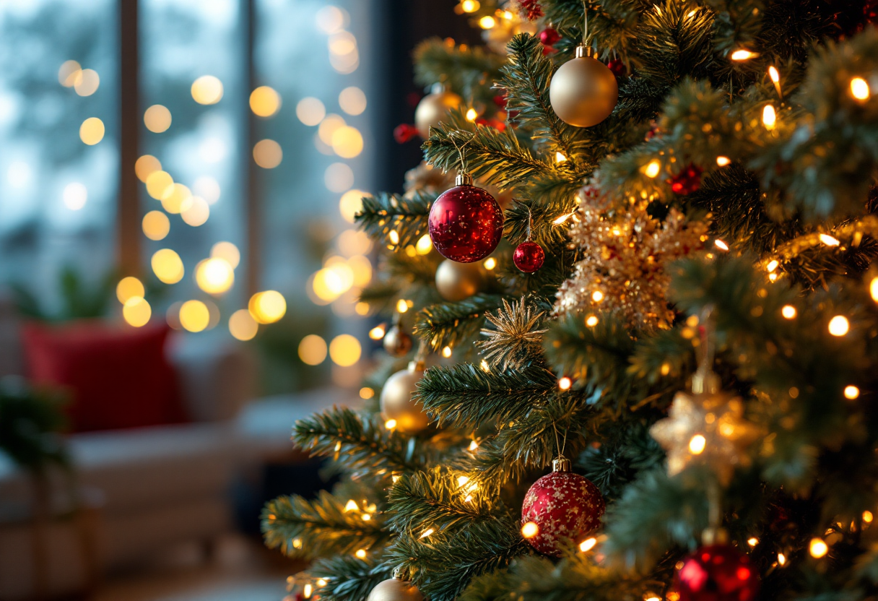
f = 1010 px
What's the end-to-end length of the red cushion? [cm] Format: JSON
Answer:
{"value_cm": 43.7}
What's the end-to-end length of the gold glitter ornament located at 706,425? [cm] Format: JSON
Answer:
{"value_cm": 12.3}
What distance separates the matte gold bauble located at 583,90 from the gold glitter ornament located at 706,425? [cm] Format: JSON
Answer:
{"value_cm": 32.1}
The red ball ornament located at 561,508 width? [cm] Format: JSON
Answer:
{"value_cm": 6.9}
In the real world, how wide is the matte gold bauble located at 583,90? [cm] Format: JSON
Answer:
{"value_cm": 6.2}
width of the gold glitter ornament located at 706,425? [cm] Format: JSON
Answer:
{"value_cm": 7.8}
